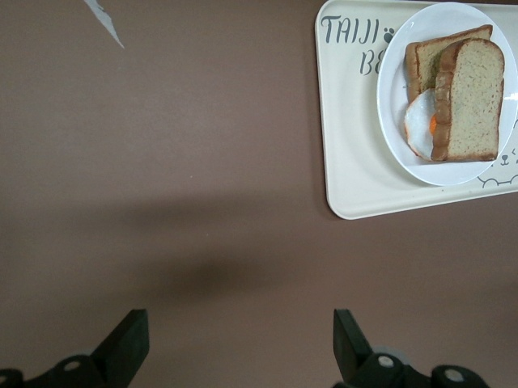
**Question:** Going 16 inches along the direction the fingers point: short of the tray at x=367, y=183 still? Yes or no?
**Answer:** No.

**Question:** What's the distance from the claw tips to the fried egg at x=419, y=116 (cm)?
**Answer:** 34.4 centimetres.

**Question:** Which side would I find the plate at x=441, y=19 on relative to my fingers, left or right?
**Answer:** Right.

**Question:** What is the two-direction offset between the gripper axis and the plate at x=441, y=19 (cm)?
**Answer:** Right by 22.9 centimetres and up by 26.0 centimetres.

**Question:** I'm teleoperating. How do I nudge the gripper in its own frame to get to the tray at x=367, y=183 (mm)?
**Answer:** Right by 149 millimetres, up by 59 millimetres and forward by 251 millimetres.

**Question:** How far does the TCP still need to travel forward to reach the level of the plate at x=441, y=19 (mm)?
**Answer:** 239 millimetres.

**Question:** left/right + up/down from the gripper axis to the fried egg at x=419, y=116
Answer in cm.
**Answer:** Right by 20.6 centimetres and up by 14.3 centimetres.

